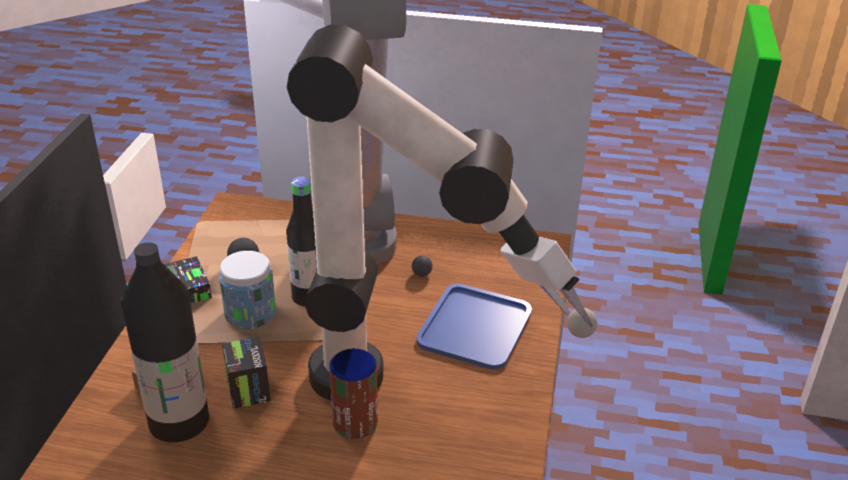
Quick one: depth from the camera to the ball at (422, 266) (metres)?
approx. 1.66 meters
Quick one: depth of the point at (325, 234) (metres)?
approx. 1.28 meters
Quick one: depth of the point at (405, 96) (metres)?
approx. 1.18 meters
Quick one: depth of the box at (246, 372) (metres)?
approx. 1.38 meters
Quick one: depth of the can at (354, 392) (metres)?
approx. 1.31 meters
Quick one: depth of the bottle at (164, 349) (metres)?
approx. 1.26 meters
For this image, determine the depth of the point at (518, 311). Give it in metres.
approx. 1.60 meters
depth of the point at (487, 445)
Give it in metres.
approx. 1.36 meters
